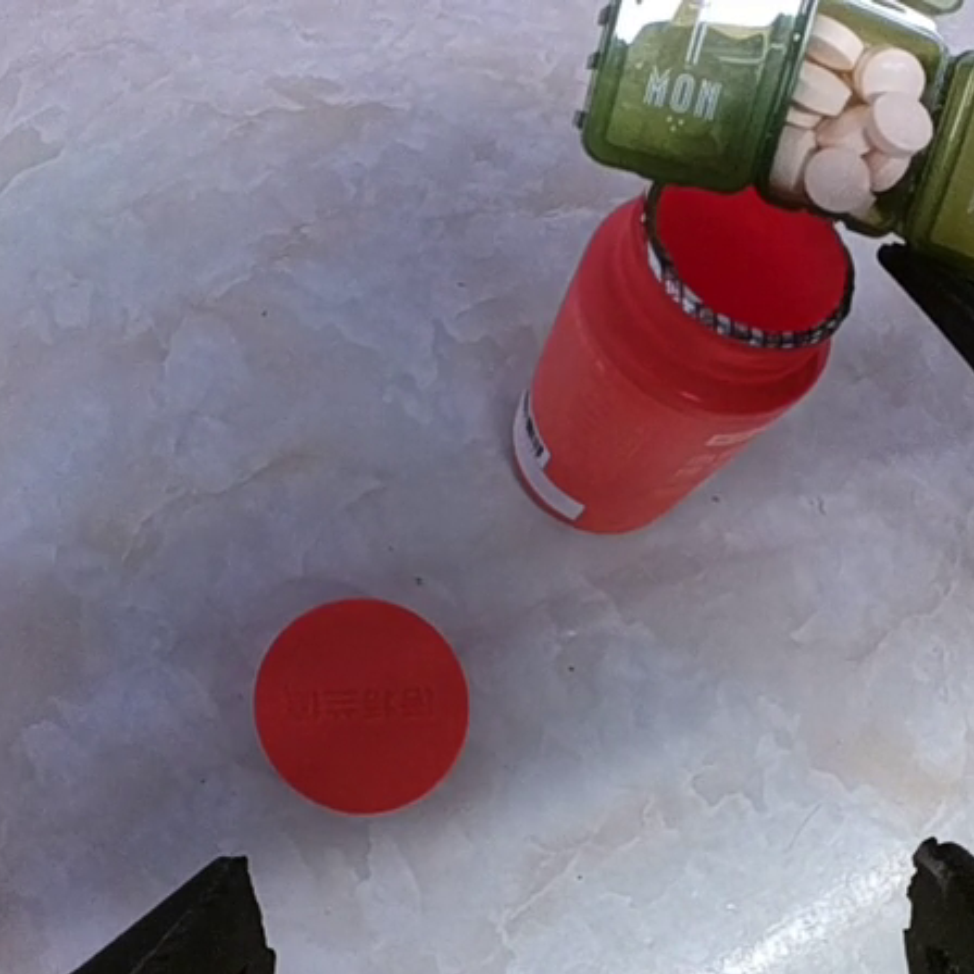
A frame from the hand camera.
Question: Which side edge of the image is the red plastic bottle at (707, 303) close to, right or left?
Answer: right

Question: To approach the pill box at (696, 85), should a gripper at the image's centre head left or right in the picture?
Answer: right

